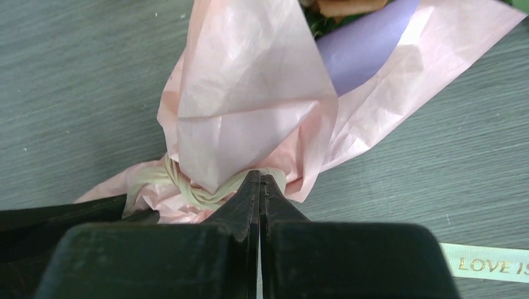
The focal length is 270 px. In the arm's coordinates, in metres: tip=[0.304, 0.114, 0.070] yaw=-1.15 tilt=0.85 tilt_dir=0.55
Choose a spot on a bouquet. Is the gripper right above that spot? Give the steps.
Bouquet: pixel (291, 90)
Spot straight below the gripper: (273, 169)
Error right in the picture ≈ 0.017 m
Error up in the picture ≈ 0.046 m
Picture right, in the arm's axes = (cos(yaw), sin(yaw)) = (cos(-1.15), sin(-1.15)) = (0.408, -0.913)
Picture up, in the arm's axes = (-sin(yaw), cos(yaw)) = (0.913, 0.408)
Move = error right × picture right + error up × picture up = 0.017 × (0.408, -0.913) + 0.046 × (0.913, 0.408) = (0.049, 0.003) m
Goal = tip + move = (0.304, 0.114) + (0.049, 0.003) = (0.353, 0.117) m
Distance to move = √(0.049² + 0.003²) = 0.049 m
Lined up (within 0.02 m)? 0.049 ≥ 0.02, so no
